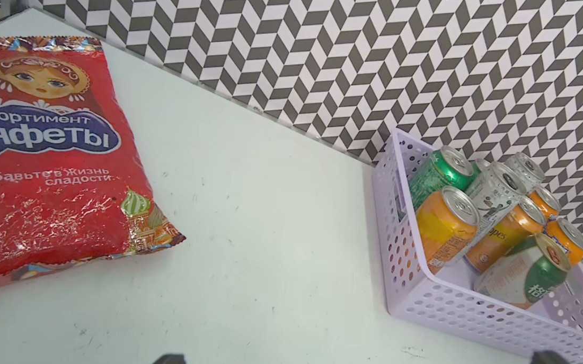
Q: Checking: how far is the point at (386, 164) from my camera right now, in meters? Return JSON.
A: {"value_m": 0.517}
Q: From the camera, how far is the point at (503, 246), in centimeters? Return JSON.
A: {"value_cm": 45.9}
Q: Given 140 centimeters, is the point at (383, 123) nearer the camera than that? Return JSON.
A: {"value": true}
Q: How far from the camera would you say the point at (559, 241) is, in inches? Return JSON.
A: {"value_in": 16.4}
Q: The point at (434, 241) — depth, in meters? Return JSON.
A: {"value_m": 0.392}
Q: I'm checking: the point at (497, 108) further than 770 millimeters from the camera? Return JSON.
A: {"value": false}
